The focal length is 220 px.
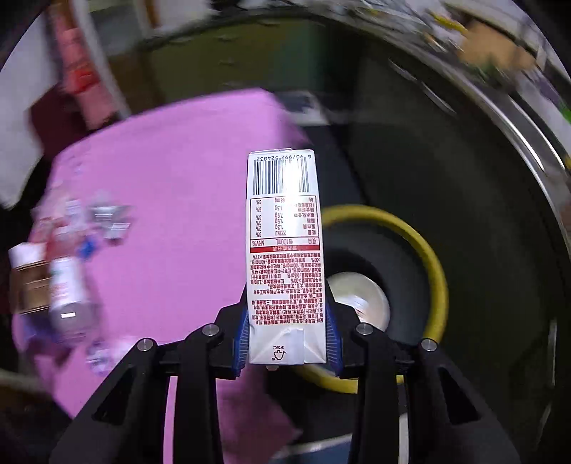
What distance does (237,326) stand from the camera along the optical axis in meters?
0.082

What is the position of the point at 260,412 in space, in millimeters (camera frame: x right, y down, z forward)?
(-23, 178, 167)

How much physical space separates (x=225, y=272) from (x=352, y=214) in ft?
0.595

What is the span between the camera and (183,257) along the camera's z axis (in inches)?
8.51

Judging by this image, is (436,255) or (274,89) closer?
(436,255)

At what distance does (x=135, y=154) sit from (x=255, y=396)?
405 mm

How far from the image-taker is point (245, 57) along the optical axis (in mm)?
1261

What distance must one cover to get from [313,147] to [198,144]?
3.738 feet

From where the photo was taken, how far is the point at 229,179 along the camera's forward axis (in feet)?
0.849

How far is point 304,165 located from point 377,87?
0.836 metres

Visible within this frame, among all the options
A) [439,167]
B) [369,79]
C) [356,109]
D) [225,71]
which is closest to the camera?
[439,167]

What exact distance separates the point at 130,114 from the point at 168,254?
1493mm

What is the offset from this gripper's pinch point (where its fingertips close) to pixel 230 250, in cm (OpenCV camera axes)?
(-5.5, -2.1, 8.8)

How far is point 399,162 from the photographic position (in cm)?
66.8

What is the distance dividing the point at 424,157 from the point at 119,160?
75.2 cm

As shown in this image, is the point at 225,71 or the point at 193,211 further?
the point at 225,71

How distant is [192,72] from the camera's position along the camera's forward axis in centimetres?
128.0

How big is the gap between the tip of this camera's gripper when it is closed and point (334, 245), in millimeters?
215

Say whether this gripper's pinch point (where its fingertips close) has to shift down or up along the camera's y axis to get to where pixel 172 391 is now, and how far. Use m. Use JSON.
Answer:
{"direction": "down", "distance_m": 0.115}

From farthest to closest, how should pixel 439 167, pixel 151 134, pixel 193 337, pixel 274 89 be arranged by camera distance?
pixel 274 89
pixel 439 167
pixel 151 134
pixel 193 337

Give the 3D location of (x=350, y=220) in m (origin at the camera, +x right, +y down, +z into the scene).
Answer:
(0.092, -0.021, 0.293)

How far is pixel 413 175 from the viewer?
1.956ft

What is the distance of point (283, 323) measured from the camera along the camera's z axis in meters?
0.091

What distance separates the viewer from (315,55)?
3.987ft

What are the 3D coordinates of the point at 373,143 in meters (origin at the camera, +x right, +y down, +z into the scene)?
(0.388, -0.398, 0.837)

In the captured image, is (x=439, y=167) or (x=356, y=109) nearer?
(x=439, y=167)

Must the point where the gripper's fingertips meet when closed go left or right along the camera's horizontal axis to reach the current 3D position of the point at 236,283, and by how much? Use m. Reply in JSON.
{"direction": "left", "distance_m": 0.046}
